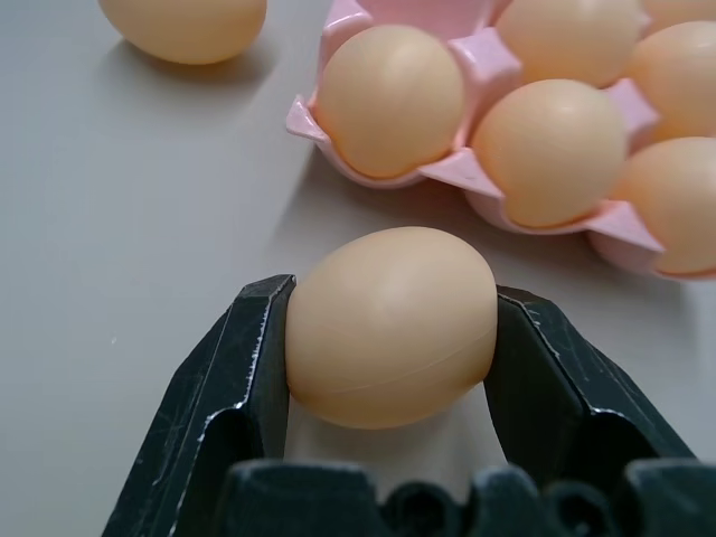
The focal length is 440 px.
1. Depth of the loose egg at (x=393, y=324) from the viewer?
2.9 inches from the camera.
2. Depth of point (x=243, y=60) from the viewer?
5.9 inches from the camera.
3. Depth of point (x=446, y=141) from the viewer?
4.4 inches from the camera.
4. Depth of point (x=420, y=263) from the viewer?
3.2 inches from the camera.
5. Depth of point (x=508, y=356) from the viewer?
3.1 inches from the camera.
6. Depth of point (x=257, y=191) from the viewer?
5.0 inches from the camera.
